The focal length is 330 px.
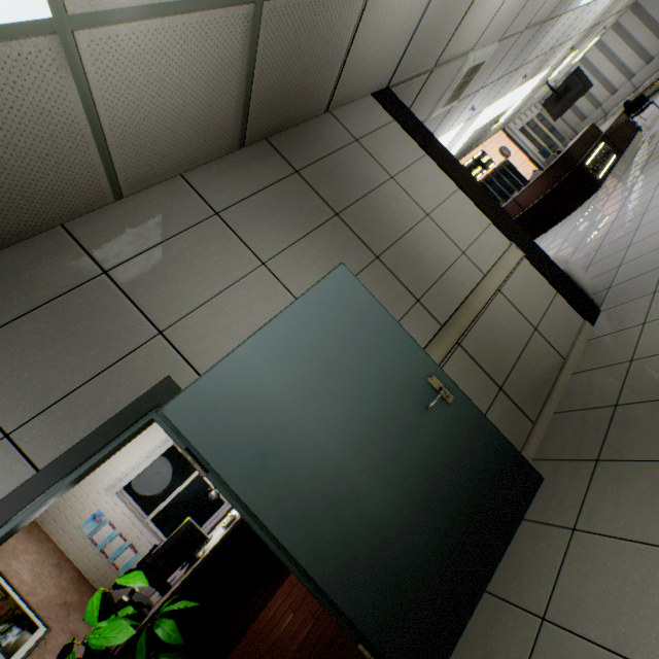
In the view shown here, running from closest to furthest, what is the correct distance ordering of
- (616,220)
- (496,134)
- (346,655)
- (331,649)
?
(346,655), (331,649), (616,220), (496,134)

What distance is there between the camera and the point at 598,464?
2066mm

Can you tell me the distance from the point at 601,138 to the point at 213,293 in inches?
456

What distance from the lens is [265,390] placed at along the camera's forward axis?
1.90 meters

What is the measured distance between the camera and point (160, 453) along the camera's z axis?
5934 millimetres

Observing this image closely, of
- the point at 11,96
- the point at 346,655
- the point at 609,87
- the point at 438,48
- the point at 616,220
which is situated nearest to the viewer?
the point at 11,96

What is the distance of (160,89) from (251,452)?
6.51 ft

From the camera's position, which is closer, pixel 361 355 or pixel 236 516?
pixel 361 355

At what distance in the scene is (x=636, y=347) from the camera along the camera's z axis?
2646 mm

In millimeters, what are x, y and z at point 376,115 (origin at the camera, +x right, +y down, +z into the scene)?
(476, -2169, 3346)

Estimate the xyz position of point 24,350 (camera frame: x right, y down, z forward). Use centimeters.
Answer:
(-157, 11, 169)

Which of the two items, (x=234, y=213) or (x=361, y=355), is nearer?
(x=361, y=355)

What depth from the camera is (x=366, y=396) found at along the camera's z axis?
206cm

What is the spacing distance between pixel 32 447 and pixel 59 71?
65.7 inches

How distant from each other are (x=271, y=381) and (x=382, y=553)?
44.7 inches

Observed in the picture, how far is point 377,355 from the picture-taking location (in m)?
2.16

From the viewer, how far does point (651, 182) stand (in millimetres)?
5477

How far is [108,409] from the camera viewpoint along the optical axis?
173 centimetres

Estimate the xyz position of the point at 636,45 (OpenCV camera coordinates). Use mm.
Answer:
(12673, -11697, 13586)

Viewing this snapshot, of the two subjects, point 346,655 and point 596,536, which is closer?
point 596,536

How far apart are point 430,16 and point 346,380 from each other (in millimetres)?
3500

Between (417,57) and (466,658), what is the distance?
4964mm

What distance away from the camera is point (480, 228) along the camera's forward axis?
3.30 metres
